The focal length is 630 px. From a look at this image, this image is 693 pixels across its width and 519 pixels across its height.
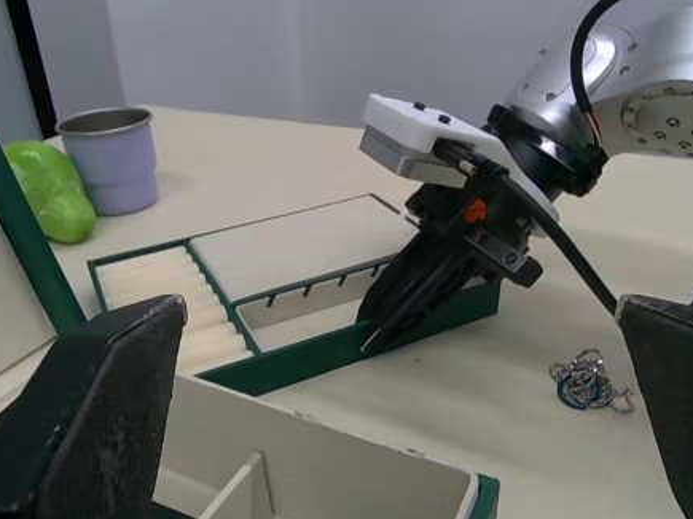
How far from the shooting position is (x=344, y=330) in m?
0.323

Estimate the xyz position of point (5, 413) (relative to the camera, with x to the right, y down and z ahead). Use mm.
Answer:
(-35, 16, 65)

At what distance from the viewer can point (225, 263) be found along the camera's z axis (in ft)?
1.305

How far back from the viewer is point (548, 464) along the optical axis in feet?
0.864

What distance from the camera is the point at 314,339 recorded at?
12.48 inches

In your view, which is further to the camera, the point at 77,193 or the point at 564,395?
the point at 77,193

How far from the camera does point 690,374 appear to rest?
8.0 cm

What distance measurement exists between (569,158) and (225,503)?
21.4cm

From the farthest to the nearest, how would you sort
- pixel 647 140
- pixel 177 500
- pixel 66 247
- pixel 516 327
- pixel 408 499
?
pixel 66 247
pixel 516 327
pixel 647 140
pixel 177 500
pixel 408 499

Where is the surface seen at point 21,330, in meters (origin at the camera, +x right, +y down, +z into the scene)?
(-0.131, 0.028, 0.253)

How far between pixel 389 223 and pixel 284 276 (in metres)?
0.095

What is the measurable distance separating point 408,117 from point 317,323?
143mm

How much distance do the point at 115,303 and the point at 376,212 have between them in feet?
0.623

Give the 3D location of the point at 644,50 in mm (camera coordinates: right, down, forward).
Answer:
(133, -94, 279)

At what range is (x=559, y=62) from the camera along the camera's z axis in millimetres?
311

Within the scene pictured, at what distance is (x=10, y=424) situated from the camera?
0.063 m

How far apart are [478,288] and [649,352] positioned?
25.7cm

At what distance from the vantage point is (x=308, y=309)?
368 millimetres

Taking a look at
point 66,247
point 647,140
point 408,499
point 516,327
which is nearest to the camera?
point 408,499

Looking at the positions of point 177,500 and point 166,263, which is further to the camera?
point 166,263

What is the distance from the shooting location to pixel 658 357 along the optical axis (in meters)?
0.088

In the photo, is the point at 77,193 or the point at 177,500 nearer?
the point at 177,500

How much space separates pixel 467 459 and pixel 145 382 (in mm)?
213
